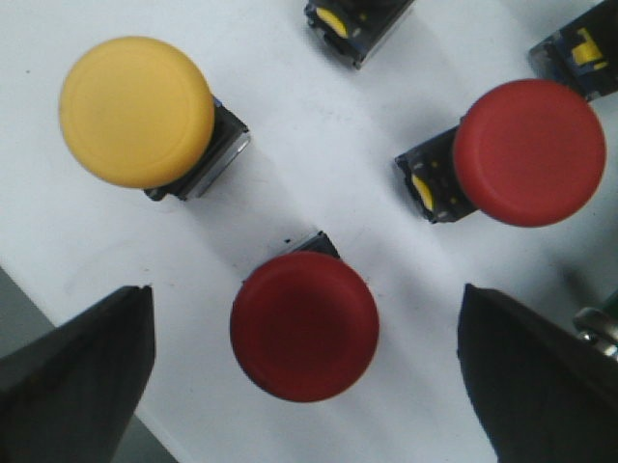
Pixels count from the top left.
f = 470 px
**To slide the glossy round red button at x=305, y=325 horizontally in the image until it touches the yellow button at x=138, y=106, which way does the glossy round red button at x=305, y=325 move, left or right?**
left

**Split the photo with one vertical cut so the yellow button at x=138, y=106 and the glossy round red button at x=305, y=325 land in different parts: is the glossy round red button at x=305, y=325 in the left or right part?**
right

